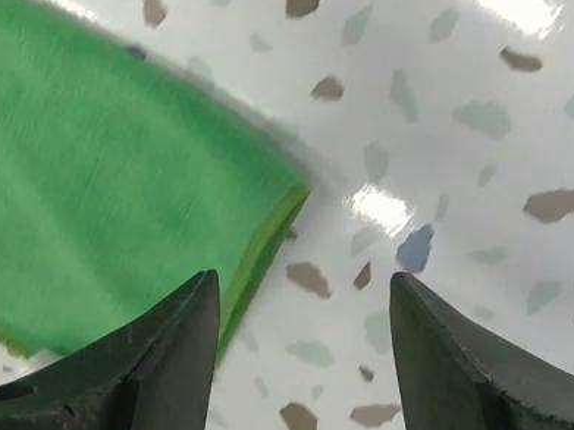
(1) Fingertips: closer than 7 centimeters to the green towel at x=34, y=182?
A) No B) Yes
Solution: A) No
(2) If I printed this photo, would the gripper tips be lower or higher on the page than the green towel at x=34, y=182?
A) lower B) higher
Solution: A) lower
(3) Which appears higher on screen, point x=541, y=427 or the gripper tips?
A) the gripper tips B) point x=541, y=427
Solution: A) the gripper tips
